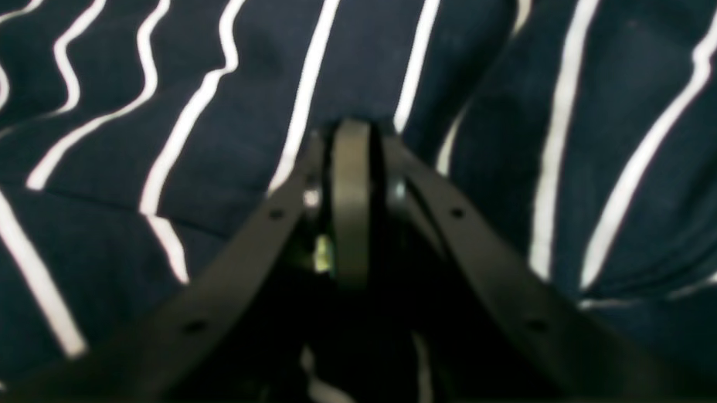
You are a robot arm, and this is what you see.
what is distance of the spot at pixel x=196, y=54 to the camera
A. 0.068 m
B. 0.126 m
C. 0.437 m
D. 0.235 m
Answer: B
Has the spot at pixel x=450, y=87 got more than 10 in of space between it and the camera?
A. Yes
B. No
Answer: B
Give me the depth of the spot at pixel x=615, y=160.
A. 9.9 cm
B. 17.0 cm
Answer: A
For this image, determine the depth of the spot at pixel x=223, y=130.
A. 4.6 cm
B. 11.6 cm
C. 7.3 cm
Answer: B
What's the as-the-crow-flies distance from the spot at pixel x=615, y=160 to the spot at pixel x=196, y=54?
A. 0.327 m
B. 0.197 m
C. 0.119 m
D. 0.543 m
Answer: C
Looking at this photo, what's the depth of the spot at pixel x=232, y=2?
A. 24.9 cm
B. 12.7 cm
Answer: B
